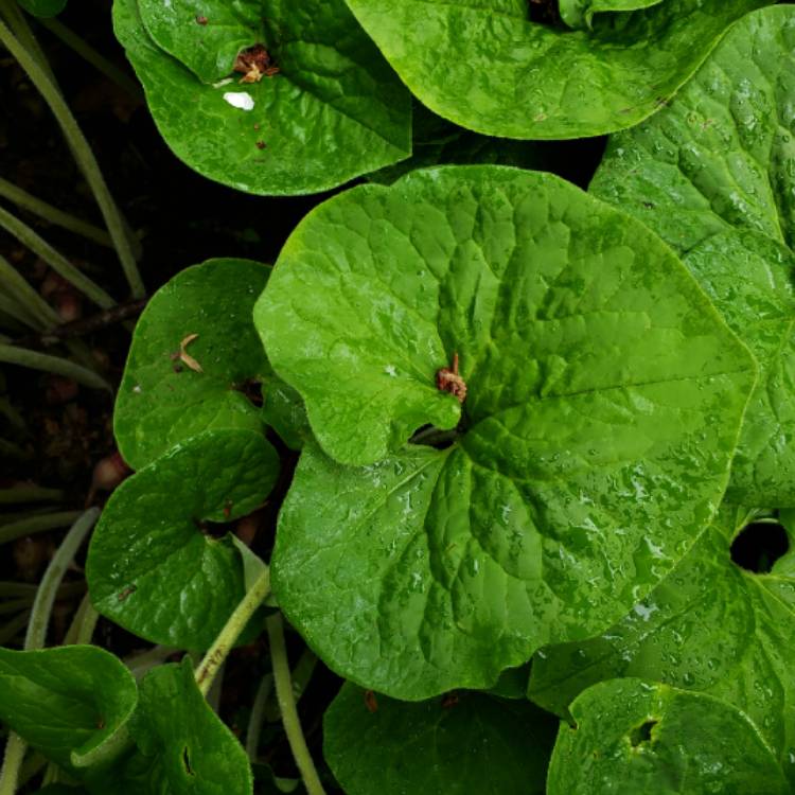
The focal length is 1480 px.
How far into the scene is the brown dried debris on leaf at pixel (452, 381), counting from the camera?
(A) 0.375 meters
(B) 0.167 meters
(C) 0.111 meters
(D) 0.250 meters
(A) 0.375 meters
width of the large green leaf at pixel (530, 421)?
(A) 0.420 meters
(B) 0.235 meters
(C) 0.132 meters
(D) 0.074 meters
(C) 0.132 meters
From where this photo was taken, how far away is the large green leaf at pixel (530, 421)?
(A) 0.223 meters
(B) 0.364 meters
(B) 0.364 meters
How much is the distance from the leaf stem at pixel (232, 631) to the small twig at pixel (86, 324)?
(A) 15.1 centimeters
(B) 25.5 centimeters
(A) 15.1 centimeters
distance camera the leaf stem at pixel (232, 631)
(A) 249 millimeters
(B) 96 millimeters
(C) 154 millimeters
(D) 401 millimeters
(D) 401 millimeters
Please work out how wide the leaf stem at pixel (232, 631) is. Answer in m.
0.005 meters
